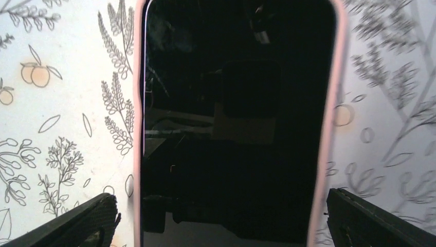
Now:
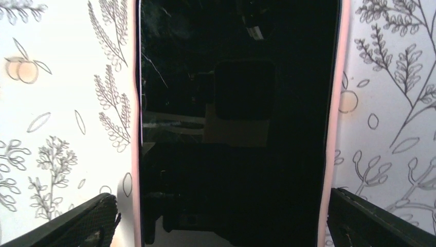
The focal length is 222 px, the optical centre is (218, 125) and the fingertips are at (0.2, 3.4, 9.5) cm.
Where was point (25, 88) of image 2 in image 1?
[37, 92]
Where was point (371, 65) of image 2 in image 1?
[366, 81]
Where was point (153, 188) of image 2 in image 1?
[153, 189]
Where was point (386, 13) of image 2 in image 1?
[383, 31]
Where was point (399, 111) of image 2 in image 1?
[393, 126]
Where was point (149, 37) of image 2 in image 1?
[153, 50]
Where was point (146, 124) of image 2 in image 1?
[148, 130]
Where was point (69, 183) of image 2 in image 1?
[75, 182]
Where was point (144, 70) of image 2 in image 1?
[147, 79]
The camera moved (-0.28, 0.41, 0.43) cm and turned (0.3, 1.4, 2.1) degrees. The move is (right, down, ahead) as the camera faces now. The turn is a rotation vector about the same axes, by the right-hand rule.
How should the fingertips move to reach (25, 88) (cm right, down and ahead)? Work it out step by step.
Match in image 1: (37, 92)
Lens distortion: small
Without the rotation = (37, 92) rotated by (-0.3, -1.4, -2.1) degrees = (27, 99)
Parallax in y = 99 - 88 = 11 px
Pixels from centre = 99 - 125 = -26 px
Depth = (focal length × move down - pixels from centre × move ahead) / parallax = (222 × 0.41 - (-26) × 0.43) / 11 = (91.02 - (-11.18)) / 11 = 102.2 / 11 = 9.3 cm
Right of the camera ≈ -8.2 cm
Down from the camera ≈ -1.6 cm
From the fingertips = (right, down, depth) - fingertips = (-8.2, -1.6, 9.3) - (0.2, 3.4, 9.5) = (-8.4, -5.0, -0.2) cm
Would closing now pinch that exact spot? no
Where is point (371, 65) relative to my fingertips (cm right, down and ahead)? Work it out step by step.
Match in image 1: (366, 81)
Lens distortion: small
Without the rotation = (366, 81) rotated by (-0.3, -1.4, -2.1) degrees = (356, 78)
Parallax in x = 356 - 371 = -15 px
Pixels from centre = 356 - 218 = 138 px
Depth = (focal length × move right - pixels from centre × move ahead) / parallax = (222 × (-0.28) - 138 × 0.43) / (-15) = (-62.16 - 59.34) / (-15) = -121.5 / (-15) = 8.1 cm
Right of the camera = (x - centre x) × depth / focal length = (371 - 218) × 8.1 / 222 = 5.6 cm
Down from the camera = (y - centre y) × depth / focal length = (65 - 125) × 8.1 / 222 = -2.2 cm
From the fingertips = (right, down, depth) - fingertips = (5.6, -2.2, 8.1) - (0.2, 3.4, 9.5) = (5.4, -5.6, -1.4) cm
Would closing now pinch that exact spot? no
